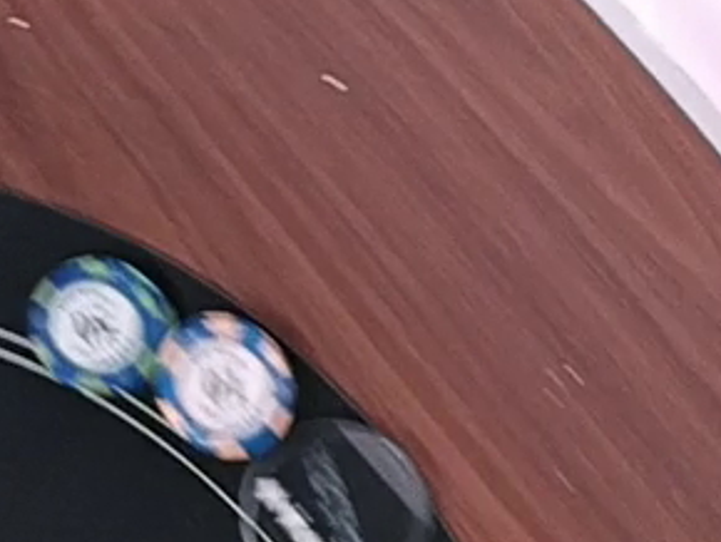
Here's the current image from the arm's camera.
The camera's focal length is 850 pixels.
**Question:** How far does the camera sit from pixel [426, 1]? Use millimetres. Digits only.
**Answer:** 346

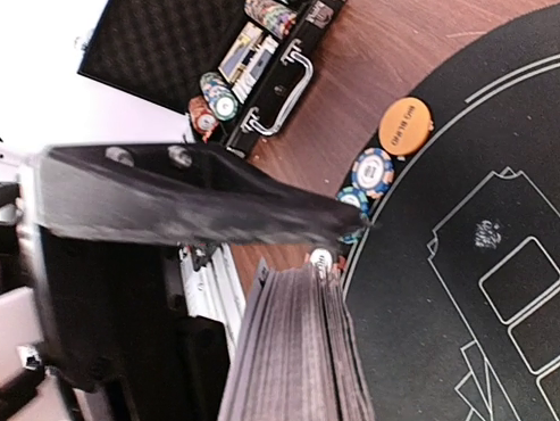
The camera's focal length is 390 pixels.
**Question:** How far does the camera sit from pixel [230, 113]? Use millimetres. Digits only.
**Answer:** 524

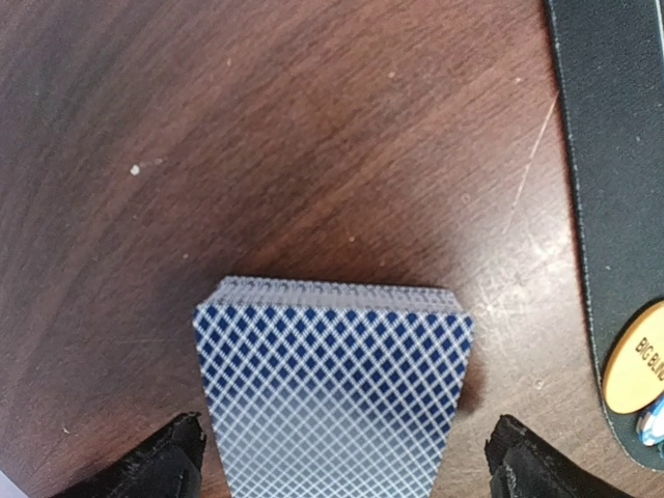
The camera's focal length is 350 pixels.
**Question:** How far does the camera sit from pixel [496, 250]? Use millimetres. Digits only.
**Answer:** 86

